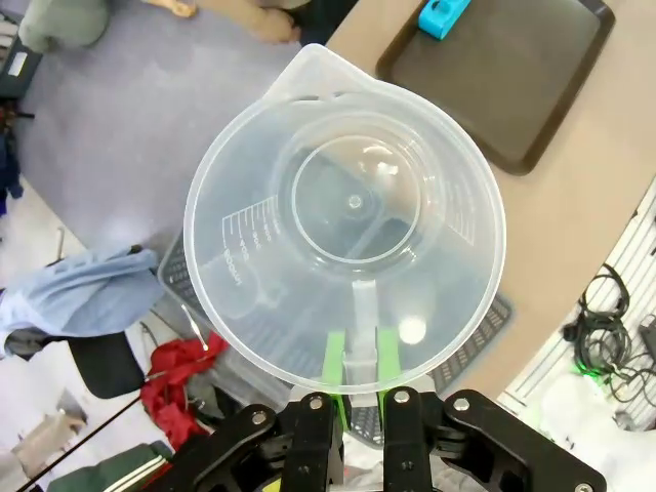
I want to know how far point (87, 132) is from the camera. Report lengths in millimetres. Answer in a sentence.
From the viewpoint of this photo, point (87, 132) is 1710 mm away.
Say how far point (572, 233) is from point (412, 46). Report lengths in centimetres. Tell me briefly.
Straight-line distance, point (572, 233) to point (412, 46): 40.3 cm.
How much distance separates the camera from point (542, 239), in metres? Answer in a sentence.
In camera coordinates, point (542, 239) has a depth of 0.543 m.
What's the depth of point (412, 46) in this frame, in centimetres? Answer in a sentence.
Measured from the camera, point (412, 46) is 52.5 cm away.
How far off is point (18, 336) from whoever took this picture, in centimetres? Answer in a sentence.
From the viewpoint of this photo, point (18, 336) is 113.2 cm away.
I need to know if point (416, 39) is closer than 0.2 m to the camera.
no
